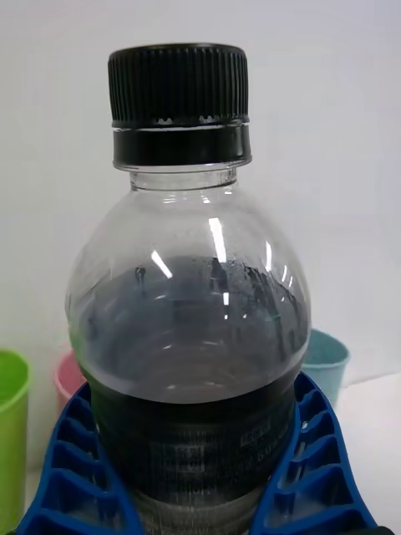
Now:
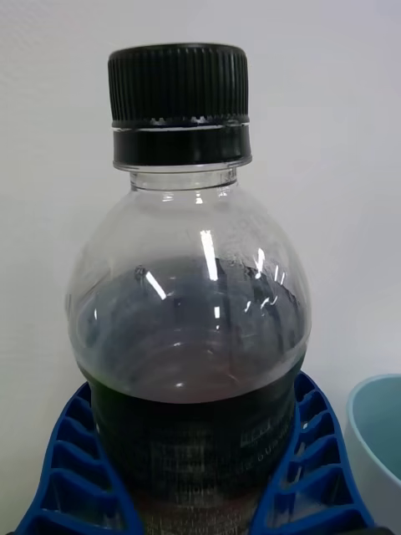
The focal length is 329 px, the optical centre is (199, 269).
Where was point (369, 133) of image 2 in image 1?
[253, 179]
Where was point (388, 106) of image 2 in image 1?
[262, 166]
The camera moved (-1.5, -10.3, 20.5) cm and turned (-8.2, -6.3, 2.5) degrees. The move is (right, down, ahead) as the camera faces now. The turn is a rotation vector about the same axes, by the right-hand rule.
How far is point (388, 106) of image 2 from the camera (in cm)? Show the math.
In image 1: (262, 166)
Lens distortion: small
Corrected for the turn = (262, 166) rotated by (8.2, 6.3, -2.5) degrees = (299, 104)
Shift in x = 299 - 388 = -89 px
Pixels from centre = 299 - 199 = 100 px
Depth = (focal length * move right - pixels from centre * move ahead) / shift = (329 * (-1.5) - 100 * 20.5) / (-89) = (-493.5 - 2050) / (-89) = -2543.5 / (-89) = 28.6 cm
